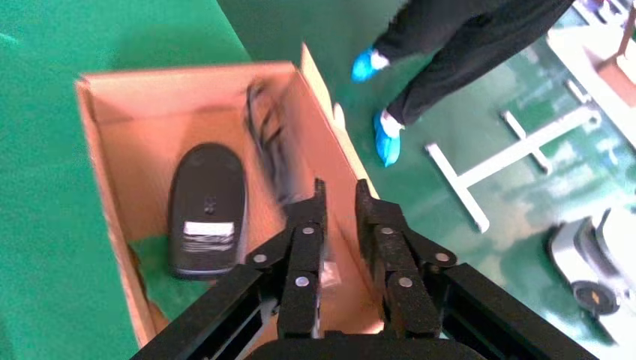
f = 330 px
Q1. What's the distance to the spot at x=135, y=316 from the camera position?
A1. Somewhere near 20 centimetres.

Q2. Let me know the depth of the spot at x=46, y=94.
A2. It's 27 centimetres away.

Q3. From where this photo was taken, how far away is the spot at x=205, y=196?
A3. About 26 centimetres from the camera.

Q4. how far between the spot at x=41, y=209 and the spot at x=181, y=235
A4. ~10 centimetres

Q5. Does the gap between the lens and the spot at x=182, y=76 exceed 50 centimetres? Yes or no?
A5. No.

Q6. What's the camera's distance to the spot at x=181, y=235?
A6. Estimated at 24 centimetres.

